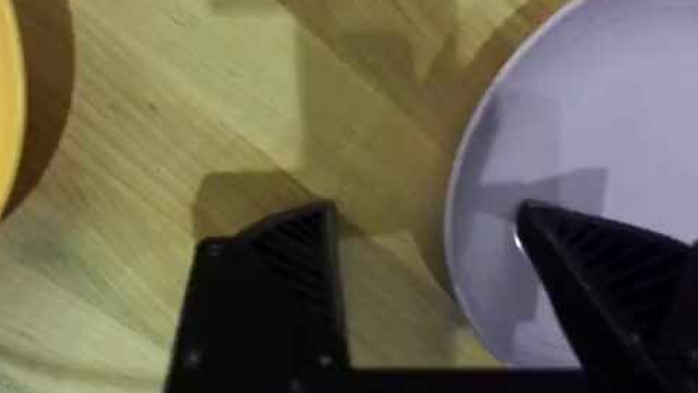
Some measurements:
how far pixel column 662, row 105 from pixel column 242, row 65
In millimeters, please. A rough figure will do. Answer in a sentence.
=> That's roughly 169 mm.
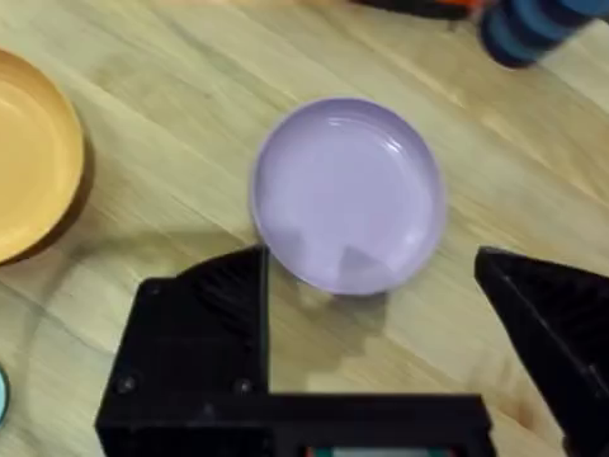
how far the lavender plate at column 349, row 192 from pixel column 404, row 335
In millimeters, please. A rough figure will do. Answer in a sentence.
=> That's roughly 141 mm.
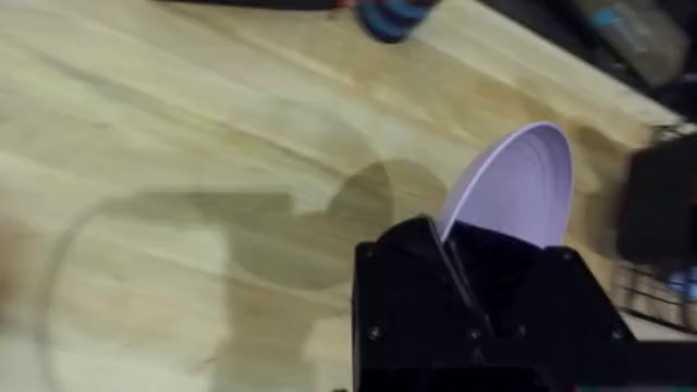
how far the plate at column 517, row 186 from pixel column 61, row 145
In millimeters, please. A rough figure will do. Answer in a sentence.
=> That's roughly 374 mm.
